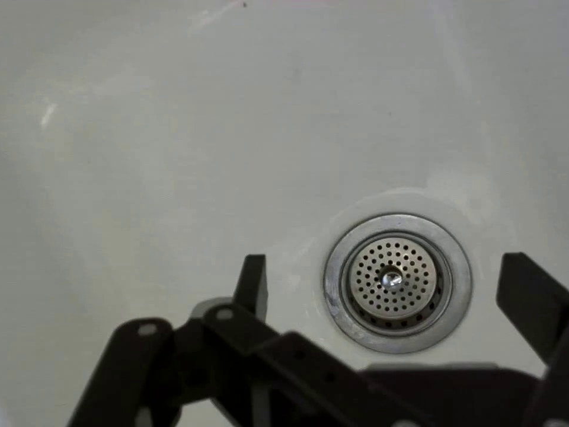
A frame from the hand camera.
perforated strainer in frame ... True
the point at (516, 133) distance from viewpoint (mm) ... 300
